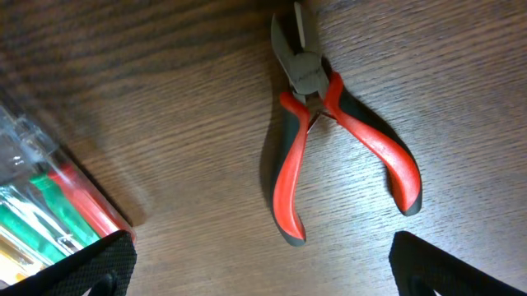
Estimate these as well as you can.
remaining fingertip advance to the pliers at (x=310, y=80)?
1.0 in.
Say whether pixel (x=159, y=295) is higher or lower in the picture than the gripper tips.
Lower.
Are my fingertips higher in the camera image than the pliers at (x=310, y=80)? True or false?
False.
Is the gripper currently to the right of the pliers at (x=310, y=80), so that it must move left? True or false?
false
